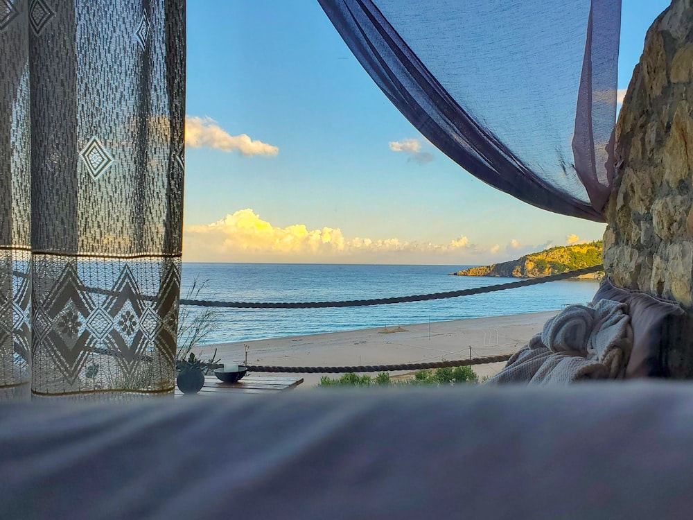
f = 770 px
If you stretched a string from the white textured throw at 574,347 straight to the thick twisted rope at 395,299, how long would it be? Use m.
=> About 0.90m
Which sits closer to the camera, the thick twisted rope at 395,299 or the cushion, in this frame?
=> The cushion
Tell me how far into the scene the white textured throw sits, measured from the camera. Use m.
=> About 3.13m
